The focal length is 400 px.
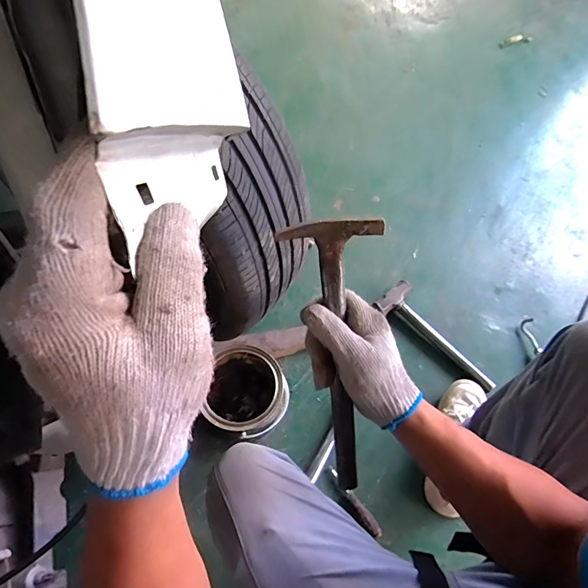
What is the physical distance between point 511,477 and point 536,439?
16.3cm

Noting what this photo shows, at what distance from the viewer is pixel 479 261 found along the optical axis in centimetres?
109.8

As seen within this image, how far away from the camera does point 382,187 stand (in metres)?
1.191

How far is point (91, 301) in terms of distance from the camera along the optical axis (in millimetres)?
150

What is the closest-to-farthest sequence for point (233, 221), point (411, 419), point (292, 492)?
point (411, 419) < point (233, 221) < point (292, 492)

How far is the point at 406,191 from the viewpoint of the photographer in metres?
1.204

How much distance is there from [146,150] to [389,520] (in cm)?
83.5

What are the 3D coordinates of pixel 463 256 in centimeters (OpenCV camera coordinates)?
(46.4, -10.3, 111.0)

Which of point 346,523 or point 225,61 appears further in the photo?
point 346,523

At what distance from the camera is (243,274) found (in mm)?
564

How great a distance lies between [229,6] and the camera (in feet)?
5.208

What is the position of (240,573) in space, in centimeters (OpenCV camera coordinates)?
(-6.8, 35.5, 51.3)

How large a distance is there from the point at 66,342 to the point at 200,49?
226mm

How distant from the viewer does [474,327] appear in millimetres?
1008

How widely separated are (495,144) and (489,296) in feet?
1.879

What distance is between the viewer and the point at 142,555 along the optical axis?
0.200 meters

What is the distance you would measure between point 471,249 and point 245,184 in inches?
32.42

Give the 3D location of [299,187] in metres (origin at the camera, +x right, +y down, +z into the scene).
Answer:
(0.008, -0.157, 0.597)

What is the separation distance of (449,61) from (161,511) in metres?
1.702

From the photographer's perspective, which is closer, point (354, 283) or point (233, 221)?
point (233, 221)

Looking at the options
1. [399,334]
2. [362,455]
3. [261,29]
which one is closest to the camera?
[362,455]

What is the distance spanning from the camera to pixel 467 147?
1.303 m

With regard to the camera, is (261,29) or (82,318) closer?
(82,318)
